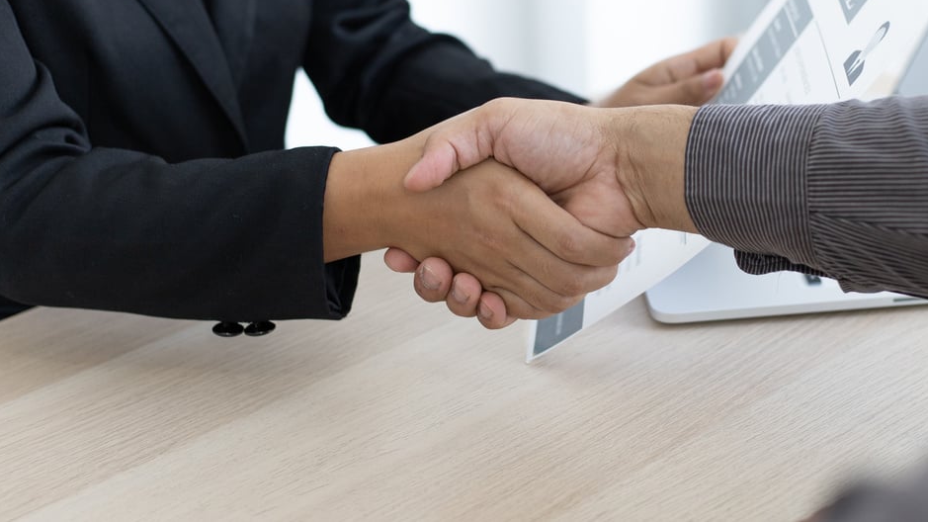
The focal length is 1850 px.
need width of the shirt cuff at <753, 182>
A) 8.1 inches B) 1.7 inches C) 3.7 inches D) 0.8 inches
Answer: C
